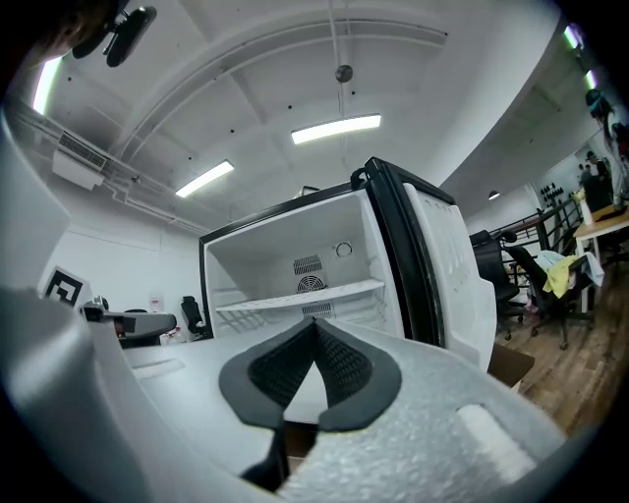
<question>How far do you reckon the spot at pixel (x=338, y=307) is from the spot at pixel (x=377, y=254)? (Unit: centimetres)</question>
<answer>The distance is about 23.8 centimetres.</answer>
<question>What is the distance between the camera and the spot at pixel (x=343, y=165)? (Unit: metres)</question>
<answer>Around 3.396 metres.</answer>
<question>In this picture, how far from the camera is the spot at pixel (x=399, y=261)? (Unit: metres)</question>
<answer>I'd say 0.171 metres.</answer>
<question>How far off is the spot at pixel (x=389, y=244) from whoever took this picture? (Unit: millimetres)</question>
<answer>It's 196 millimetres away.</answer>
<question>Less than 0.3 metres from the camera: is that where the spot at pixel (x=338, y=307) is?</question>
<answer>nope</answer>
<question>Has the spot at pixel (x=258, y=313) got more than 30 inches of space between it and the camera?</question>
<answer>nope</answer>
